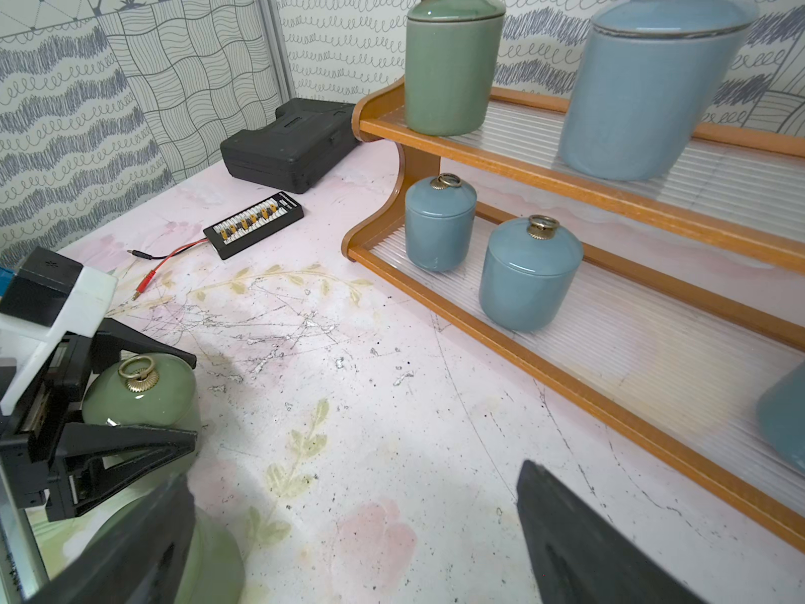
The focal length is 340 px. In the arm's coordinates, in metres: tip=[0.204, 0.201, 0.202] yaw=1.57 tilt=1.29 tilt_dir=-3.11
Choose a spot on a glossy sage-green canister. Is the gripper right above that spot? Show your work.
Glossy sage-green canister: at (453, 28)
Going straight down, the gripper lands at: (382, 602)
Offset right in the picture ≈ 0.079 m
Offset up in the picture ≈ 0.284 m
Picture right, in the arm's axes = (cos(yaw), sin(yaw)) = (cos(1.57), sin(1.57)) = (0.001, 1.000)
Picture up, in the arm's axes = (-sin(yaw), cos(yaw)) = (-1.000, 0.001)
Move = offset right × picture right + offset up × picture up = 0.079 × (0.001, 1.000) + 0.284 × (-1.000, 0.001) = (-0.284, 0.079) m
New position = tip + move = (0.204, 0.201) + (-0.284, 0.079) = (-0.080, 0.280) m
Length of the move = √((-0.284)² + 0.079²) = 0.295 m
Lined up (within 0.02 m)? 0.295 ≥ 0.02, so no
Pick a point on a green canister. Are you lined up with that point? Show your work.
Green canister: at (144, 393)
Going straight down, the gripper lands at: (382, 602)
Offset right in the picture ≈ -0.166 m
Offset up in the picture ≈ 0.099 m
Picture right, in the arm's axes = (cos(yaw), sin(yaw)) = (cos(1.57), sin(1.57)) = (0.001, 1.000)
Picture up, in the arm's axes = (-sin(yaw), cos(yaw)) = (-1.000, 0.001)
Move = offset right × picture right + offset up × picture up = -0.166 × (0.001, 1.000) + 0.099 × (-1.000, 0.001) = (-0.099, -0.166) m
New position = tip + move = (0.204, 0.201) + (-0.099, -0.166) = (0.105, 0.035) m
Length of the move = √((-0.099)² + (-0.166)²) = 0.193 m
Lined up (within 0.02 m)? 0.193 ≥ 0.02, so no
